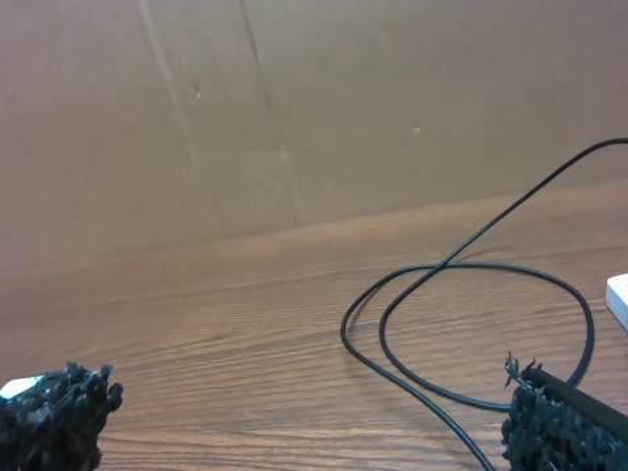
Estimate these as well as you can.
Operator: From this vantage point, how far off is the surface at (385,132) in millimeters? Answer in a sentence.
Robot: The distance from the camera to the surface at (385,132) is 578mm.
Operator: What's the camera's distance to the surface at (136,182) in millimeters? Answer in a sentence.
Robot: The z-distance from the camera to the surface at (136,182) is 673mm.
Operator: Please tell me the depth of the surface at (581,242) as seen from the camera. (in millimeters) Answer in a sentence.
Robot: The distance from the camera to the surface at (581,242) comes out to 450mm.
Operator: Compute the depth difference, the surface at (465,267) minus the surface at (458,412). (in millimeters) Answer in a sentence.
Robot: The range offset of the surface at (465,267) beyond the surface at (458,412) is 157mm.
Operator: If I'm looking through this camera, how far away is the surface at (121,234) in millimeters? Answer in a sentence.
Robot: The surface at (121,234) lies at roughly 722mm from the camera.
Operator: Tell me the distance from the viewpoint to the surface at (257,348). (in millimeters) Answer in a sentence.
Robot: The camera is separated from the surface at (257,348) by 416mm.
Operator: How far apart are the surface at (458,412) and the surface at (121,234) in real space, point to point in millimeters? Answer in a sentence.
Robot: The distance separating the surface at (458,412) and the surface at (121,234) is roughly 617mm.
